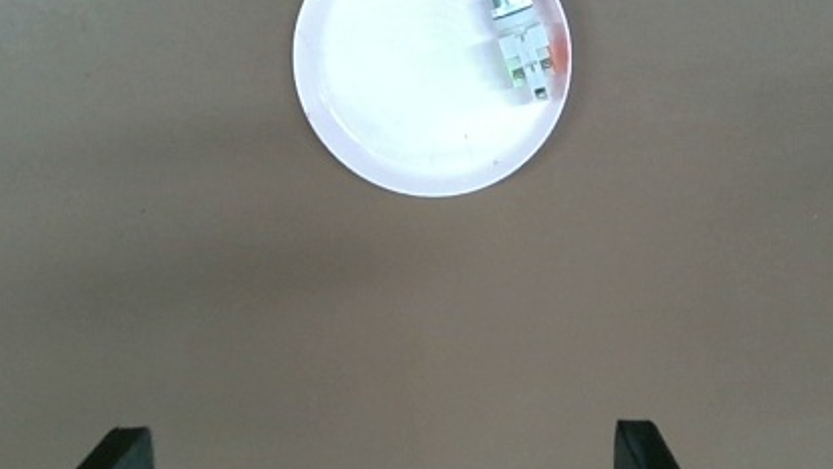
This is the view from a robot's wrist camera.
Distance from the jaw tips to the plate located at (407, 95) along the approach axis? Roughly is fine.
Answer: 0.38 metres or so.
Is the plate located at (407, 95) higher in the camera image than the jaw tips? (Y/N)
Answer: Y.
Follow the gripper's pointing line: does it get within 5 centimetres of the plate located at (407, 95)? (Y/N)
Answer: N.
